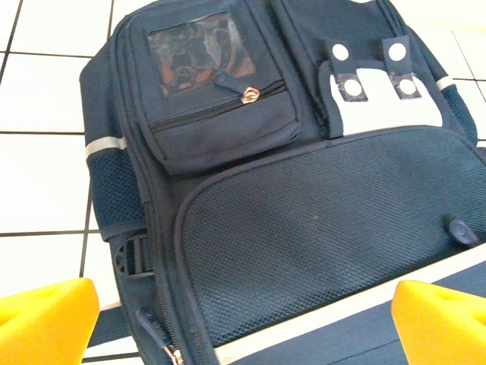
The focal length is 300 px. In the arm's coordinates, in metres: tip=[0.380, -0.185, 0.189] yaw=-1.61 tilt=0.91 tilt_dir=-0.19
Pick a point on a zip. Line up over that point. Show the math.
Zip: at (279, 87)
Spot straight below the gripper: (216, 306)
Gap right in the picture ≈ 0.043 m
Gap up in the picture ≈ 0.160 m
Picture right, in the arm's axes = (cos(yaw), sin(yaw)) = (cos(-1.61), sin(-1.61)) = (-0.039, -0.999)
Picture up, in the arm's axes = (-sin(yaw), cos(yaw)) = (0.999, -0.039)
Move = gap right × picture right + gap up × picture up = 0.043 × (-0.039, -0.999) + 0.160 × (0.999, -0.039) = (0.158, -0.049) m
New position = tip + move = (0.380, -0.185) + (0.158, -0.049) = (0.538, -0.234) m
Length of the move = √(0.158² + (-0.049)²) = 0.165 m
Lined up before moving (within 0.02 m)? 0.165 ≥ 0.02, so no
